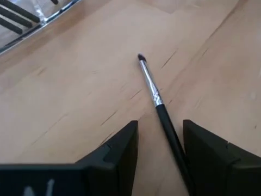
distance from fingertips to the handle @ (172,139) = 0.9 cm
